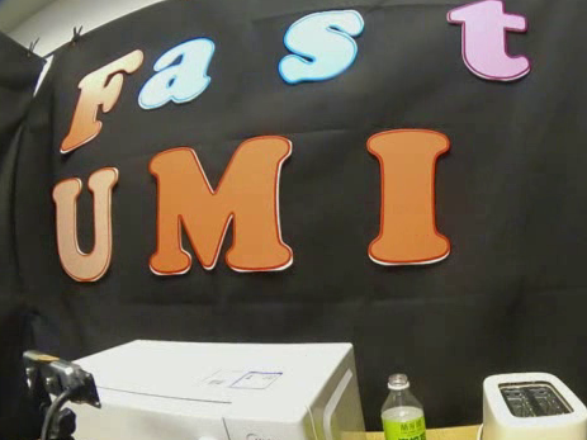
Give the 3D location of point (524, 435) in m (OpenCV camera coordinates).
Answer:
(0.236, 0.278, 0.339)

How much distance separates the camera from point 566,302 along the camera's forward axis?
65.1 cm

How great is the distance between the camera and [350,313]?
77.5 centimetres

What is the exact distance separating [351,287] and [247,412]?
0.48 meters

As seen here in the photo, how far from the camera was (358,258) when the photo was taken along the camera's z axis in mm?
786

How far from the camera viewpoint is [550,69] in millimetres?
745

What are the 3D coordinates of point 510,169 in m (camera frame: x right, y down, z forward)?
(0.427, -0.127, 0.730)

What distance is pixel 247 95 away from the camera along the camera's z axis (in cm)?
91.3

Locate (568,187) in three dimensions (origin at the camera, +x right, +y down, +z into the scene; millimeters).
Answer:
(553, -94, 692)

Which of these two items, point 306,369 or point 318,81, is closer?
point 306,369

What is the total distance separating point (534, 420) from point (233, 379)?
0.35 metres

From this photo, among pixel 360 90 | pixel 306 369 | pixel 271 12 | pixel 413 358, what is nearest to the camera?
pixel 306 369

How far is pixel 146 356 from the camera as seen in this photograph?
56.7cm

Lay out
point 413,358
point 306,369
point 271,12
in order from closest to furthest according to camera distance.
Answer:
point 306,369 → point 413,358 → point 271,12

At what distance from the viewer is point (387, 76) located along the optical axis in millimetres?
833

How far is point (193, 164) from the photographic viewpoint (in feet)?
3.02

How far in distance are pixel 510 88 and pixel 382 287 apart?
56.4 centimetres

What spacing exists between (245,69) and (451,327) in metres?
0.81

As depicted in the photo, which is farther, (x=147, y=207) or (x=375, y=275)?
(x=147, y=207)

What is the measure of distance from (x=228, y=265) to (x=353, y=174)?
1.096 ft

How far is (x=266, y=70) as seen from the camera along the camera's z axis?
35.98 inches

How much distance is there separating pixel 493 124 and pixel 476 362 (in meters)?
0.56
